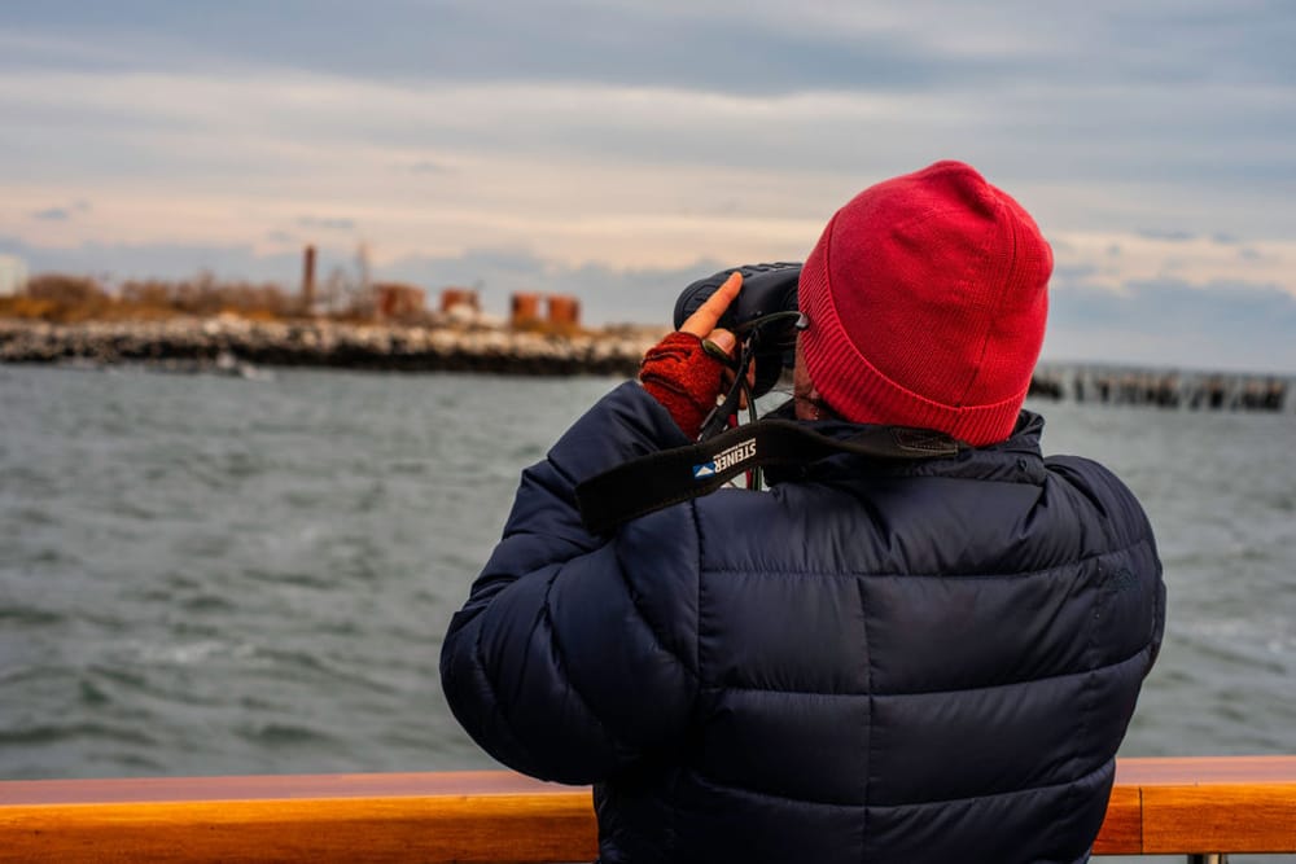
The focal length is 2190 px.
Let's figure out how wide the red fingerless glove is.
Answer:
0.10 m
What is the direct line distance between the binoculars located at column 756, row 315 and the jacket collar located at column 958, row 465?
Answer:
0.27 m
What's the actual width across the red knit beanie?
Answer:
0.22 m
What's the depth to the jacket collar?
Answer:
2.01 m
